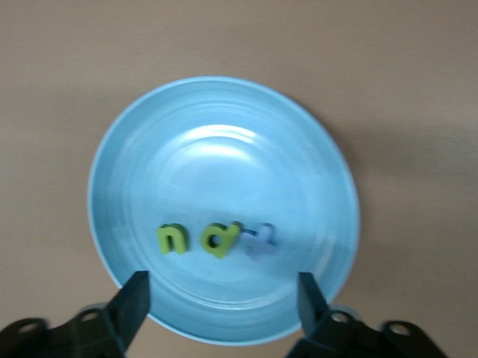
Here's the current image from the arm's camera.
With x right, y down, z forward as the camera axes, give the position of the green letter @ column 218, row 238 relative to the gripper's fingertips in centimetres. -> (-0.8, -1.8, 6.4)
